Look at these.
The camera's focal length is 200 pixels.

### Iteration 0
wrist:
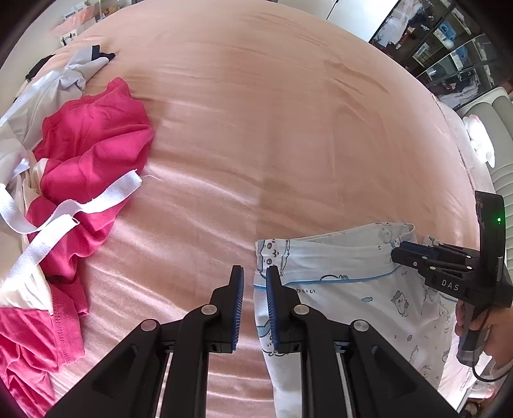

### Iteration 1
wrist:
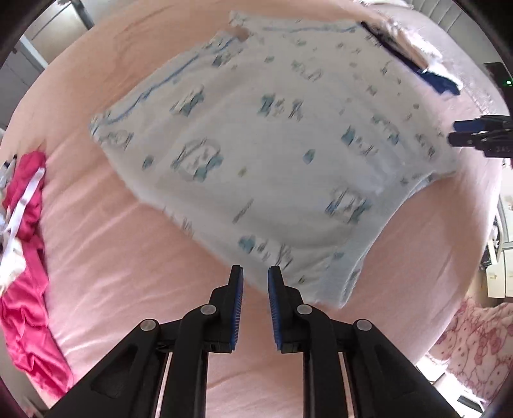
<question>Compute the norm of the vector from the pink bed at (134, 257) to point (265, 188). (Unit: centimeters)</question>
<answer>16.0 centimeters</answer>
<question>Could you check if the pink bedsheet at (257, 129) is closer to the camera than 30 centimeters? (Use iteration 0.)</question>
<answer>Yes</answer>
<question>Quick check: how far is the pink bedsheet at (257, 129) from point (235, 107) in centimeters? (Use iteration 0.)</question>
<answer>3.6 centimeters</answer>
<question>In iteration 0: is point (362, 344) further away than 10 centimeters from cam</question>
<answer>No</answer>
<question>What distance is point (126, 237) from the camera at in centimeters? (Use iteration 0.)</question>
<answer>13.7 centimeters</answer>
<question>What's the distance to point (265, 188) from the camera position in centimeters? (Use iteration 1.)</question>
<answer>16.5 centimeters</answer>
